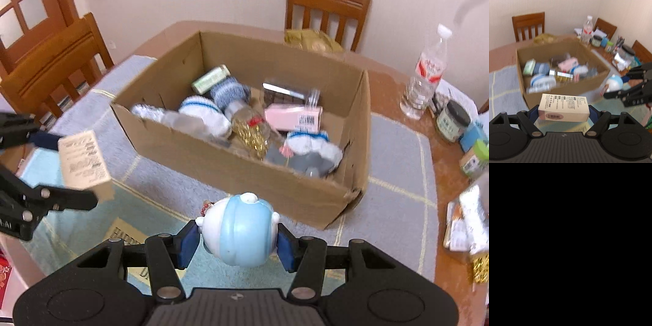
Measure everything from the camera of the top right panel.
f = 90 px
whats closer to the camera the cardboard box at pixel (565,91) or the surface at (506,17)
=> cardboard box at pixel (565,91)
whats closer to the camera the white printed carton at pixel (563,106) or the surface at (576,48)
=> white printed carton at pixel (563,106)
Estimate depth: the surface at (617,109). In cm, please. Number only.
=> 32.8
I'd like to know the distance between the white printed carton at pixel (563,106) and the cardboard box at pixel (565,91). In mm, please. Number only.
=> 124
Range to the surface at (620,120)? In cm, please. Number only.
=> 7.6
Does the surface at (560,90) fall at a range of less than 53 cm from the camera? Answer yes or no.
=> Yes.
